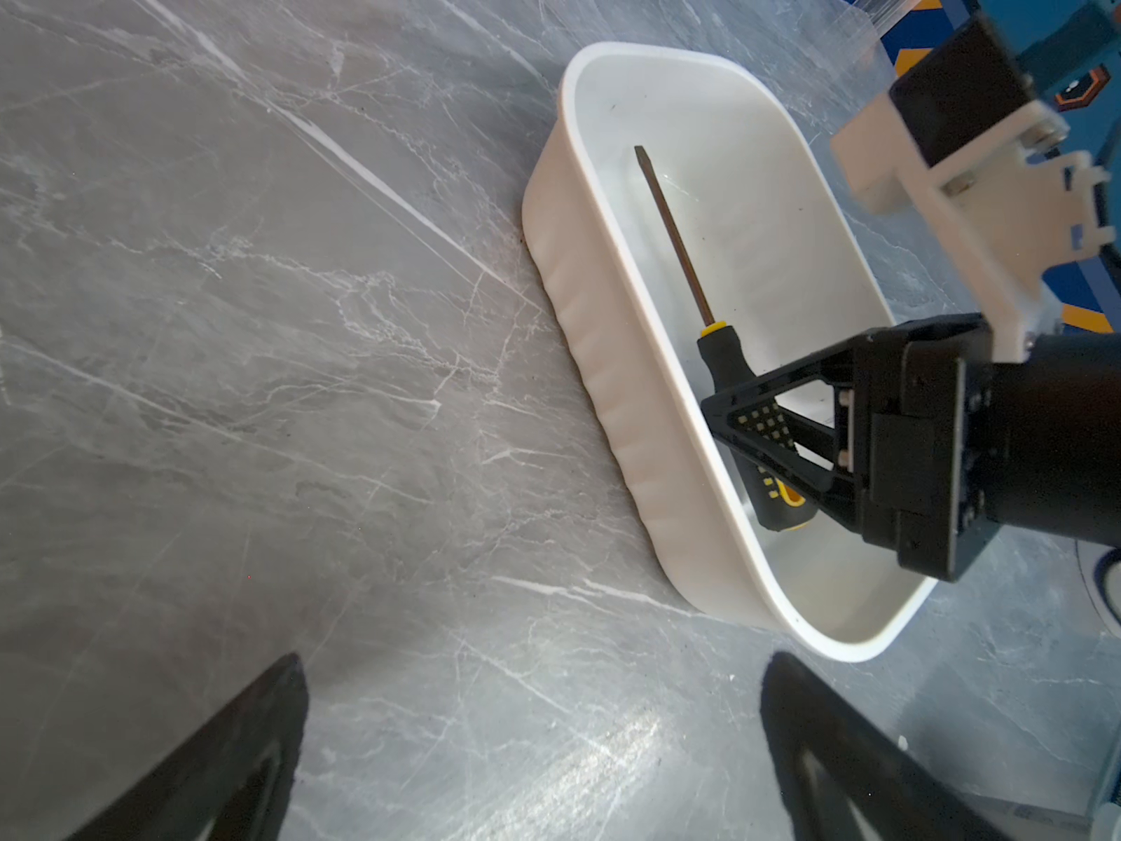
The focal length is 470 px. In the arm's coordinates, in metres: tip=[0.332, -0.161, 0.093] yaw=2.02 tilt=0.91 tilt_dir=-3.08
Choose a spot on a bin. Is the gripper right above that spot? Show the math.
Bin: at (609, 407)
Going straight down, the gripper lands at: (433, 651)
Error right in the picture ≈ 0.066 m
Error up in the picture ≈ 0.088 m
Picture right, in the arm's axes = (cos(yaw), sin(yaw)) = (cos(2.02), sin(2.02)) = (-0.434, 0.901)
Picture up, in the arm's axes = (-sin(yaw), cos(yaw)) = (-0.901, -0.434)
Move = error right · picture right + error up · picture up = 0.066 · (-0.434, 0.901) + 0.088 · (-0.901, -0.434) = (-0.108, 0.021) m
New position = tip + move = (0.332, -0.161) + (-0.108, 0.021) = (0.224, -0.140) m
Length of the move = √((-0.108)² + 0.021²) = 0.110 m
Lined up (within 0.02 m)? 0.110 ≥ 0.02, so no
